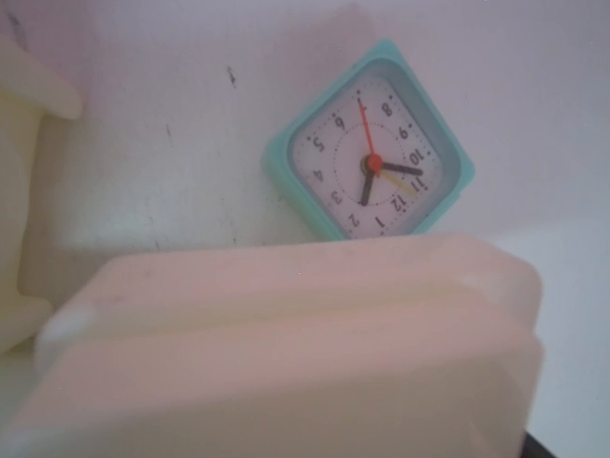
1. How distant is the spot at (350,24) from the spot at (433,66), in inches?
approx. 1.7 in
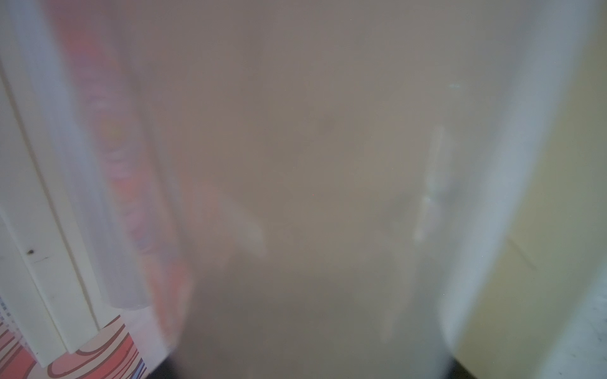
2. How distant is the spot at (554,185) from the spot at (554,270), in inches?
approx. 1.5 in
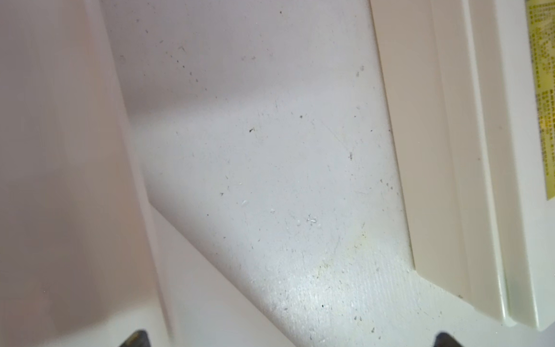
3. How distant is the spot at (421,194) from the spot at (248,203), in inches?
approx. 4.9 in
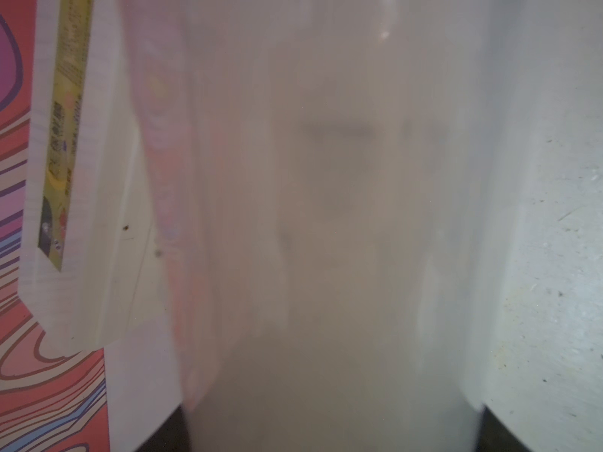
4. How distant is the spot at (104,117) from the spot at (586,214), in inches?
approx. 10.2 in
